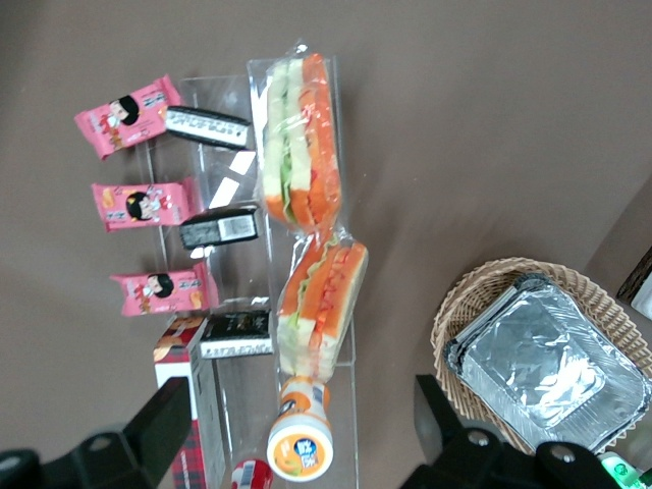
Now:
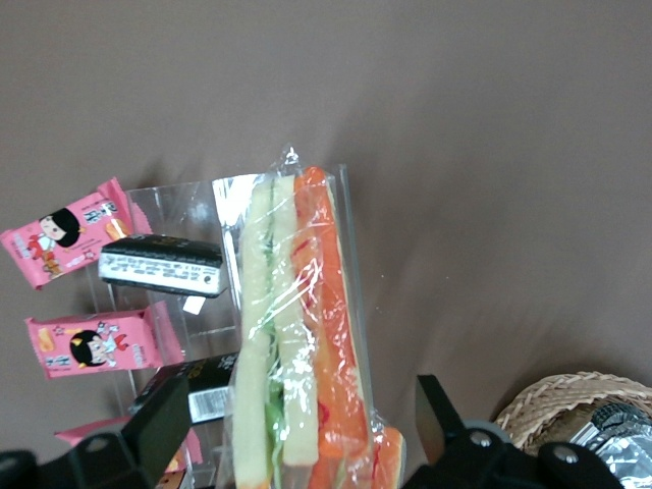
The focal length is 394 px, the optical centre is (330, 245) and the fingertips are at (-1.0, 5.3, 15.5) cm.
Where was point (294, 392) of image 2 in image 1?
[298, 160]
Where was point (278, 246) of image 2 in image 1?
[291, 93]
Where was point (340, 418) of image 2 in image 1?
[323, 176]
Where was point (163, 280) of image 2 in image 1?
[208, 133]
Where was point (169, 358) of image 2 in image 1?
[200, 212]
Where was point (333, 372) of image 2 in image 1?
[320, 154]
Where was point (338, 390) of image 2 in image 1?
[323, 163]
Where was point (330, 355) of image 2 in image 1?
[319, 146]
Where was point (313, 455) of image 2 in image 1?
[307, 188]
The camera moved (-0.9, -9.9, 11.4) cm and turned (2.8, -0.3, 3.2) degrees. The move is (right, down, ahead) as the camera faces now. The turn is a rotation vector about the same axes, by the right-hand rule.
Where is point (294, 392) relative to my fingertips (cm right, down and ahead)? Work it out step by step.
Match in image 1: (298, 160)
Lens distortion: small
Without the rotation = (298, 160) rotated by (-2.8, 0.3, -3.2) degrees = (296, 182)
Shift in y = 182 - 392 = -210 px
Pixels from centre = 182 - 245 = -63 px
Depth = (focal length × move down - pixels from centre × move ahead) / shift = (394 × (-9.9) - (-63) × 11.4) / (-210) = (-3900.6 - (-718.2)) / (-210) = -3182.4 / (-210) = 15.2 cm
Right of the camera = (x - centre x) × depth / focal length = (294 - 330) × 15.2 / 394 = -1.4 cm
Down from the camera = (y - centre y) × depth / focal length = (392 - 245) × 15.2 / 394 = 5.7 cm
From the fingertips = (right, down, depth) - fingertips = (-1.4, 5.7, 15.2) - (-1.0, 5.3, 15.5) = (-0.4, 0.4, -0.3) cm
Between the fingers? yes
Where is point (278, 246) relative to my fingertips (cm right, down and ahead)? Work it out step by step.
Match in image 1: (291, 93)
Lens distortion: small
Without the rotation = (291, 93) rotated by (-2.8, 0.3, -3.2) degrees = (286, 117)
Shift in y = 117 - 246 = -129 px
Pixels from centre = 117 - 245 = -128 px
Depth = (focal length × move down - pixels from centre × move ahead) / shift = (394 × (-9.9) - (-128) × 11.4) / (-129) = (-3900.6 - (-1459.2)) / (-129) = -2441.4 / (-129) = 18.9 cm
Right of the camera = (x - centre x) × depth / focal length = (278 - 330) × 18.9 / 394 = -2.5 cm
Down from the camera = (y - centre y) × depth / focal length = (246 - 245) × 18.9 / 394 = 0.0 cm
From the fingertips = (right, down, depth) - fingertips = (-2.5, 0.0, 18.9) - (-1.0, 5.3, 15.5) = (-1.5, -5.3, 3.4) cm
Between the fingers? no
